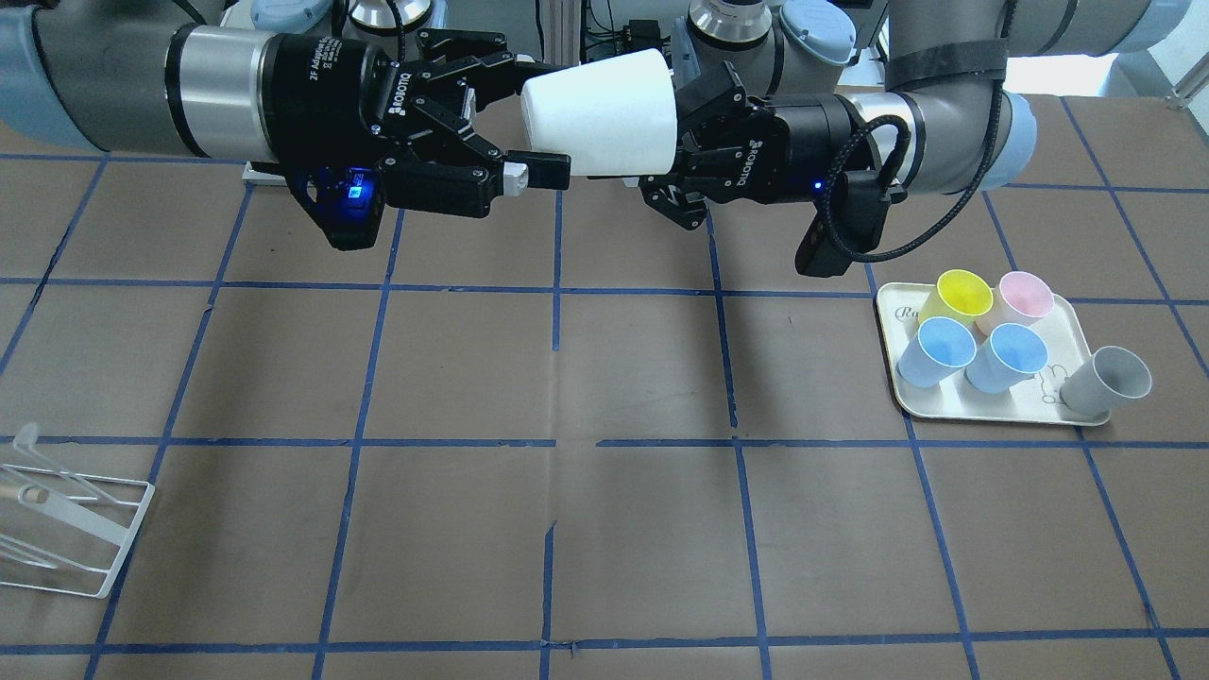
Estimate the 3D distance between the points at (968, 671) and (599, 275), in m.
0.68
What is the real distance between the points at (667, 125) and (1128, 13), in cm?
36.9
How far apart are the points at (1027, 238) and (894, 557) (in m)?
0.60
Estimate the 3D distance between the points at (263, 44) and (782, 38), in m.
0.76
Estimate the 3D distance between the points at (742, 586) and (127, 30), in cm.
74.5
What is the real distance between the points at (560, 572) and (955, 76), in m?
0.63
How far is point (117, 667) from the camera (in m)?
0.70
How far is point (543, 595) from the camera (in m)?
0.76
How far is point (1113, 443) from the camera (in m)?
0.89
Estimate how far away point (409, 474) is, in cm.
82.7
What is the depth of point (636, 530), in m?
0.80
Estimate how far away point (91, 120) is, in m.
0.37
